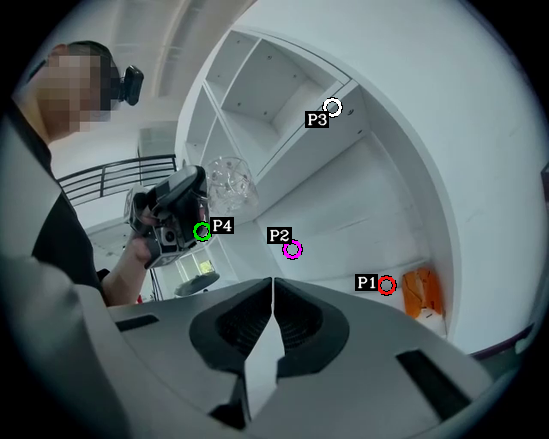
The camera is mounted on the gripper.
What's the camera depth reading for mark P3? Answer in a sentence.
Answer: The picture puts mark P3 at a depth of 15.8 centimeters.
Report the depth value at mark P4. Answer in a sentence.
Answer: From the viewpoint of this photo, mark P4 is 21.0 centimeters away.
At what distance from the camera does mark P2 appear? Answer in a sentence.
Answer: From where the picture was taken, mark P2 is about 62.8 centimeters away.
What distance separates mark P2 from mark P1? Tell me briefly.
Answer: Straight-line distance, mark P2 to mark P1: 42.5 centimeters.
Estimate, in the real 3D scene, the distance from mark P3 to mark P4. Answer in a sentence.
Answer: The estimated distance from mark P4 to mark P3 is 29.9 centimeters.
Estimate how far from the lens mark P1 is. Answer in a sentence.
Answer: The depth of mark P1 is 33.7 centimeters.
